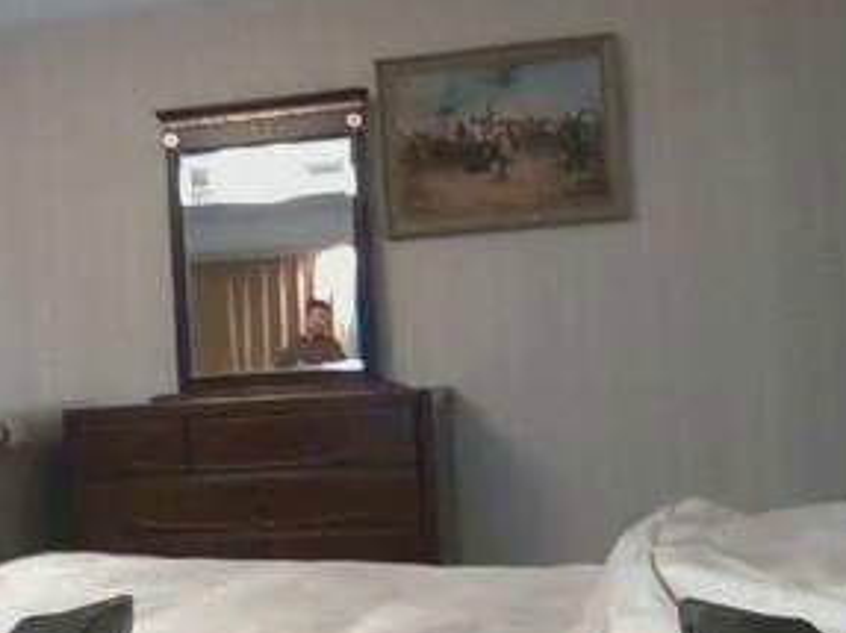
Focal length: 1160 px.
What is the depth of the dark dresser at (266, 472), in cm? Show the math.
True size ≈ 114.3 cm
Edges: (72, 472), (443, 472)
Size in pixels = 443 - 72 = 371 px
Distance = focal length × true size / size in pixels = 1160 × 114.3 / 371 = 357.4 cm
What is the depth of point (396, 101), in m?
3.859
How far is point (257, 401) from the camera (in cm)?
343.8
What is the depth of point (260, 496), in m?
3.427
